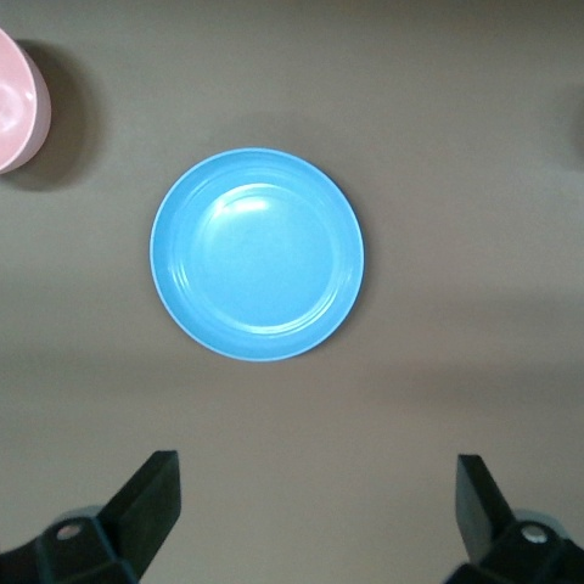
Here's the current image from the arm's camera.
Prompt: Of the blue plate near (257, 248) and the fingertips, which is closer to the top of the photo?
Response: the blue plate near (257, 248)

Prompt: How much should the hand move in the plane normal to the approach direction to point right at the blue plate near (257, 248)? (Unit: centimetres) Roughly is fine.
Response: 8 centimetres to the left, 7 centimetres up

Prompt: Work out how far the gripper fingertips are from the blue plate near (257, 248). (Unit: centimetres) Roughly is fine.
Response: approx. 32 centimetres

